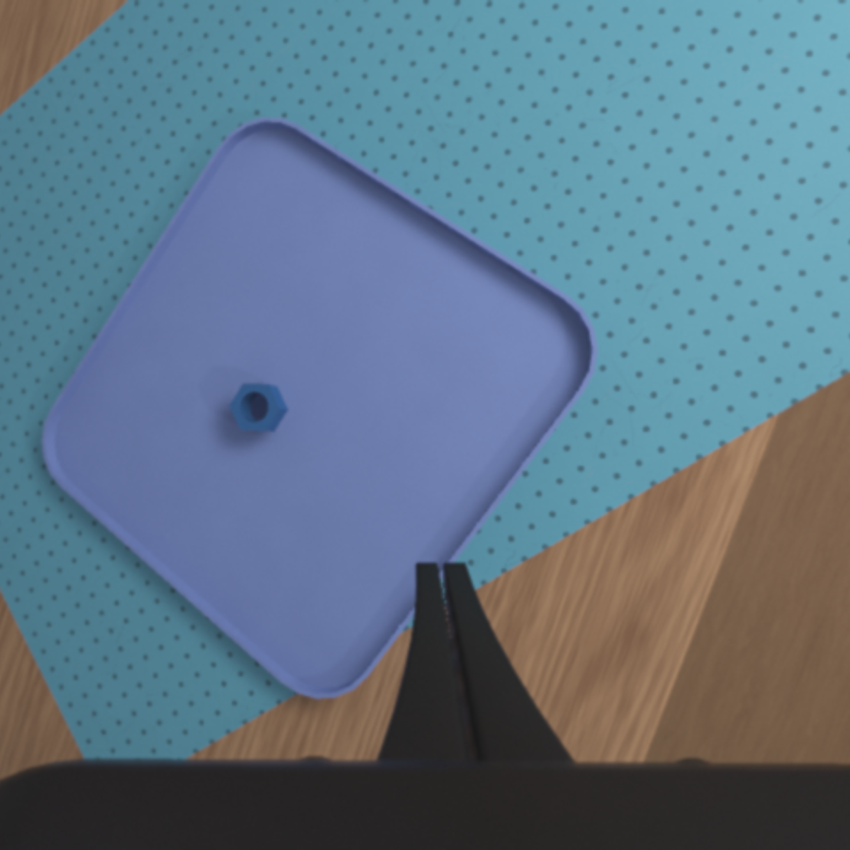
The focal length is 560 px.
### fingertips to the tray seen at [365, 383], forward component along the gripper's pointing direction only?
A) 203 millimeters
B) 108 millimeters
A

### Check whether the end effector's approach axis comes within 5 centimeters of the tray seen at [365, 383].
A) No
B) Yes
B

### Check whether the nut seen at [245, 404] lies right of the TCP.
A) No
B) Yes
A

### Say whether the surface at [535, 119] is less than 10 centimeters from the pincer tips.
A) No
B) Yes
A

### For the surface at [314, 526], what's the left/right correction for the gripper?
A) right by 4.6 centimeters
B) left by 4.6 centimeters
B

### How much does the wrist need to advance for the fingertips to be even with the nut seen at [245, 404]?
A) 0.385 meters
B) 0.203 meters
B

